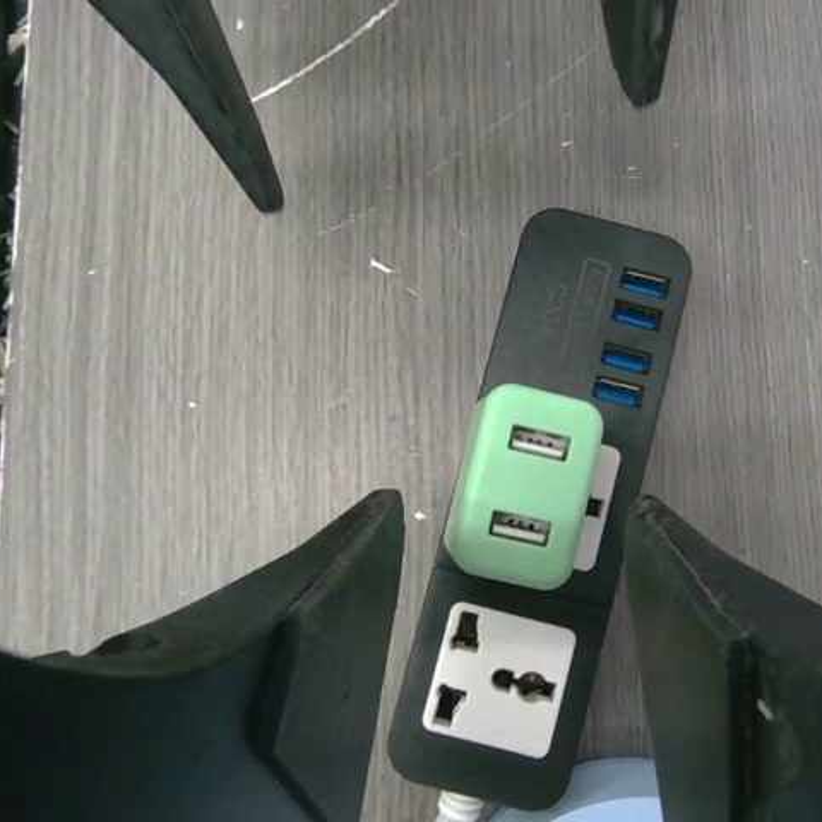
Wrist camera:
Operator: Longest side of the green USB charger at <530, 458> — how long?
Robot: It measures roughly 3.9 centimeters.
